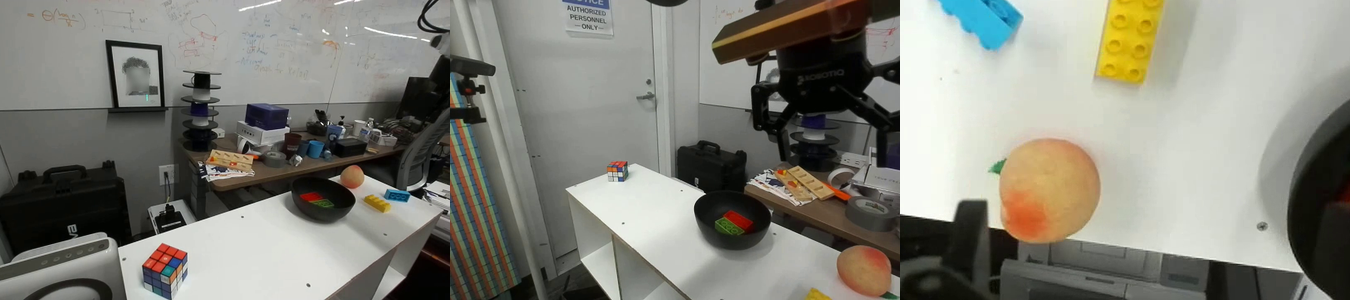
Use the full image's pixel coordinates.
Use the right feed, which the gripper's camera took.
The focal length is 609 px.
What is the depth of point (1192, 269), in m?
1.290
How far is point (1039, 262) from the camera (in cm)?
131.4
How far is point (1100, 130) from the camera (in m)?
0.443
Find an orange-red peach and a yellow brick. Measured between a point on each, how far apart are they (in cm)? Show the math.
Orange-red peach: at (1049, 192), depth ≈ 40.3 cm
Yellow brick: at (1131, 29), depth ≈ 38.0 cm
Difference across the image ≈ 11.4 cm
Depth difference = 40.3 - 38.0 = 2.3 cm
Distance = √(difference across the image² + depth difference²) = √(11.4² + 2.3²) = 11.6 cm
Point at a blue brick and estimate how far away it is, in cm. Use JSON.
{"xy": [972, 0], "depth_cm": 37.9}
